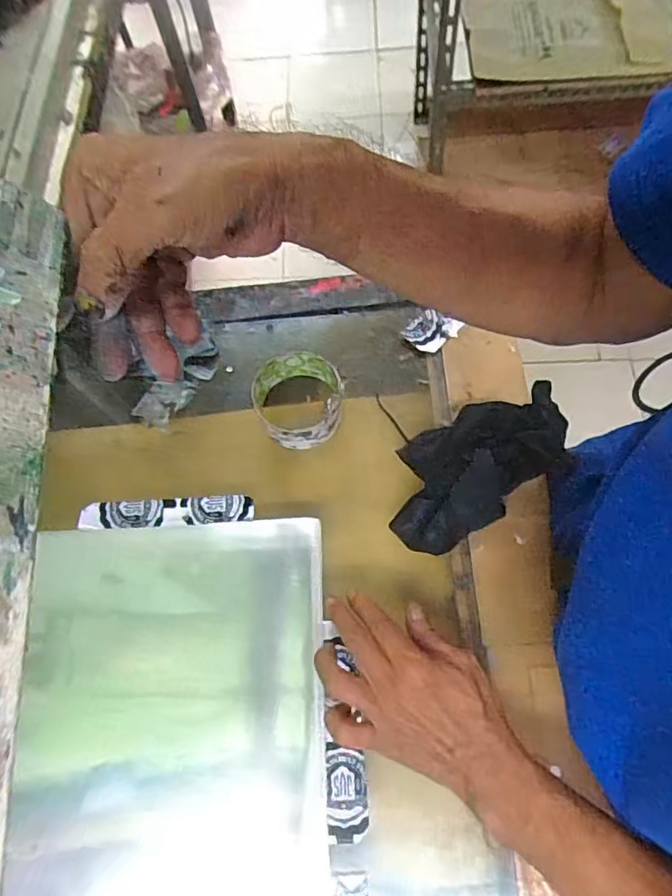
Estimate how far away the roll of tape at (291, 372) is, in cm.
51.5
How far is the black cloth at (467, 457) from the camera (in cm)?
48.7
